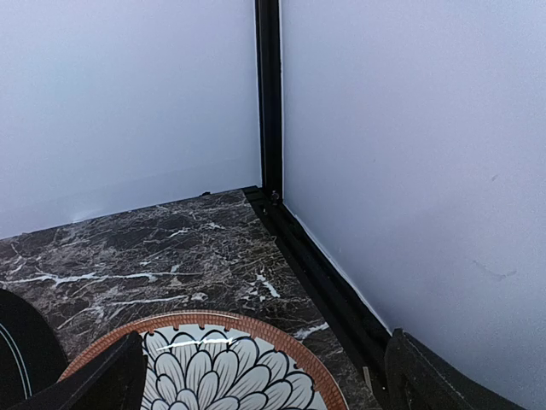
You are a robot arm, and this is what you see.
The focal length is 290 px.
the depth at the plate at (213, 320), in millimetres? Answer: ~218 millimetres
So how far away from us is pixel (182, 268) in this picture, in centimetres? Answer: ~32.0 centimetres
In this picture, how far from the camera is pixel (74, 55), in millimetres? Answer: ~329 millimetres
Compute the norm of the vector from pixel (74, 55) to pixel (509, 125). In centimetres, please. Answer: ~50.3 centimetres
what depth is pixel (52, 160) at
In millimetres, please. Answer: ~383 millimetres
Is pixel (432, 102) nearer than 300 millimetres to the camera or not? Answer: Yes
